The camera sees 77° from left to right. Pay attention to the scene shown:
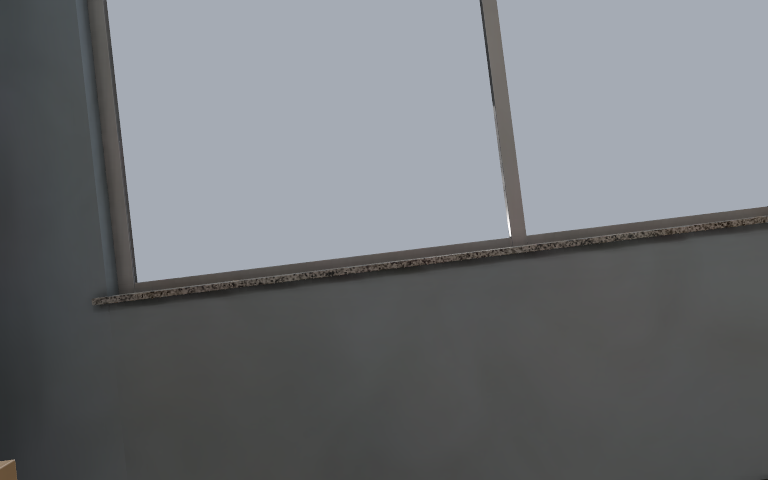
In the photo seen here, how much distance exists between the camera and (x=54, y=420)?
1283mm

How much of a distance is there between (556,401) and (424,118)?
2.919 feet

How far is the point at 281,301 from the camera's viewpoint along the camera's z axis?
4.340 feet

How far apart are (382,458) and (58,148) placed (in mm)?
1208

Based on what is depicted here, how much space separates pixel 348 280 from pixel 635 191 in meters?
0.903

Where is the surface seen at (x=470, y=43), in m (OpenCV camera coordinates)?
(0.258, -0.587, 1.454)

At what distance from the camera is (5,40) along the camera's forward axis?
4.278ft

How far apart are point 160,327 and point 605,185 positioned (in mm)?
1335

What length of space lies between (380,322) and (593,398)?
634 millimetres

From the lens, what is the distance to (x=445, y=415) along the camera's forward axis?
133.8 centimetres

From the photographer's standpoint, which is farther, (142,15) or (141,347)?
(142,15)

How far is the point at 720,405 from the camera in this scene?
137.9 centimetres

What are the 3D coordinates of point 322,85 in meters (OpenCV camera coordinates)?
(-0.180, -0.453, 1.427)

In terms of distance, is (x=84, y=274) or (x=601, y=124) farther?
(x=601, y=124)

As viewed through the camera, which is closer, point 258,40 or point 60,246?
point 60,246

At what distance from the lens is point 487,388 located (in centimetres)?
134.6

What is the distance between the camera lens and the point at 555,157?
1458 mm

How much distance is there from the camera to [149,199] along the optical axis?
1.392 meters

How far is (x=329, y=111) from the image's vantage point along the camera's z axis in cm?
142.6

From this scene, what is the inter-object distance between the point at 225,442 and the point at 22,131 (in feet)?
3.256

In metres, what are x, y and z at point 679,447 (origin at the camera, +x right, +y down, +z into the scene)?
(0.831, 0.584, 1.369)
